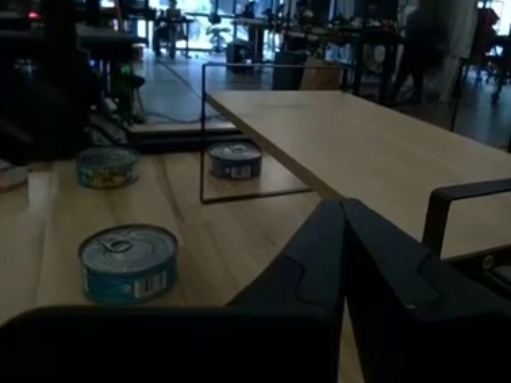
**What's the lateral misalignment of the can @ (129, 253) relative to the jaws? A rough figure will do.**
0.16m left.

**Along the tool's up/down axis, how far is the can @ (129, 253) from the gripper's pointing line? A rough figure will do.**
0.17m down.

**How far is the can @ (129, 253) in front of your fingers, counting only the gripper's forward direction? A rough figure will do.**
Approximately 0.23m.

